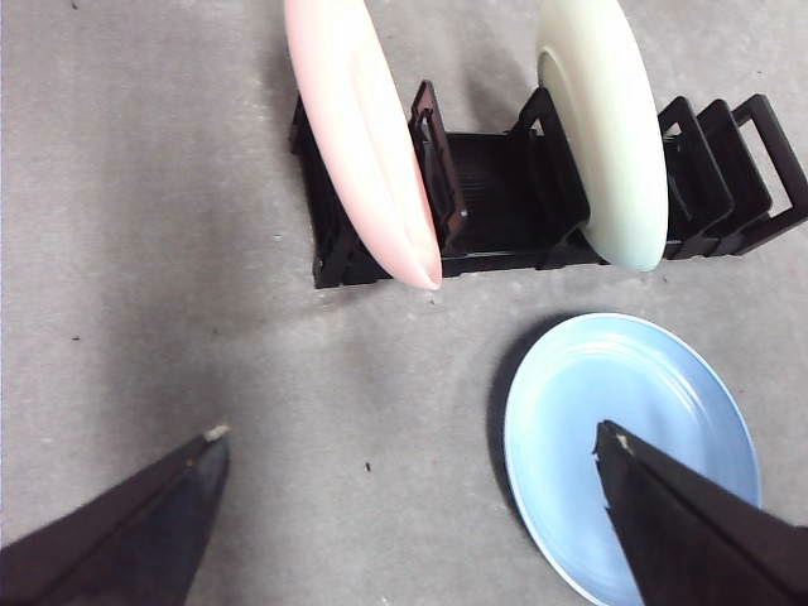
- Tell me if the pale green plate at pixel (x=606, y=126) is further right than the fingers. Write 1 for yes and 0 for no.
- 1
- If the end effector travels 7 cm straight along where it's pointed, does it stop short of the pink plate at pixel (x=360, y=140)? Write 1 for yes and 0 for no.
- 1
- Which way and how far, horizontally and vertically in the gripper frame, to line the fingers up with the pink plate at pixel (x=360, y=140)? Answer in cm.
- 2.4 cm left; 5.0 cm up
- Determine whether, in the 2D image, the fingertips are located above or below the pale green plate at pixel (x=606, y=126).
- below
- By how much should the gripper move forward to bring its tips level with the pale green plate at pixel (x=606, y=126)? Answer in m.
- roughly 0.216 m
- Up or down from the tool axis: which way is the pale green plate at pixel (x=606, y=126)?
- up
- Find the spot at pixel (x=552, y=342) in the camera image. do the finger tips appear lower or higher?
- lower
